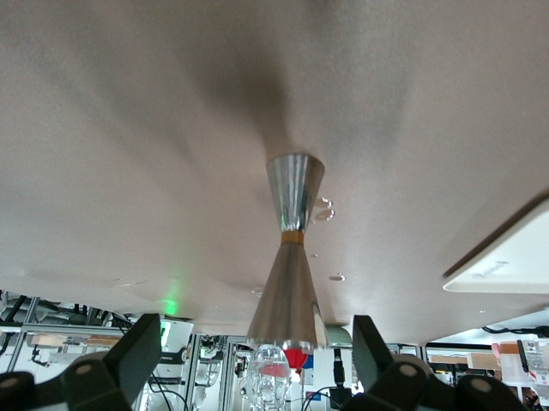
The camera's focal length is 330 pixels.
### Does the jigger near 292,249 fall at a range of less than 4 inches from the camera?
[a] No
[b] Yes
a

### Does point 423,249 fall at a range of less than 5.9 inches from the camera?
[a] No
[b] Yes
a

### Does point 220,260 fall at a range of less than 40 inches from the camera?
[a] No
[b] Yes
b

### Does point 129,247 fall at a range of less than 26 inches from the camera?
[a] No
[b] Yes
b

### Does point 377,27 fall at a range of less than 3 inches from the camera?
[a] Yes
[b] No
b

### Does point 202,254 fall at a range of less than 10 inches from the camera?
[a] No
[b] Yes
a

